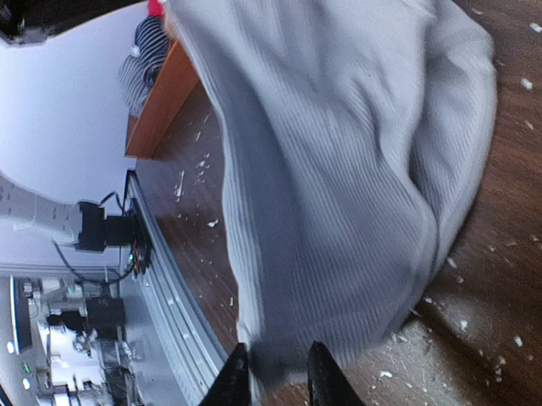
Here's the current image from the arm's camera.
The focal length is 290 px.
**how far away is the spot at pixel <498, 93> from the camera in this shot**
3.2in.

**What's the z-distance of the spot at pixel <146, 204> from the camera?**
19.5in.

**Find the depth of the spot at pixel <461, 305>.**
3.6in.

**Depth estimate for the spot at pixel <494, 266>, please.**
3.2in.

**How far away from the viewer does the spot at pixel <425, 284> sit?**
4.1in.

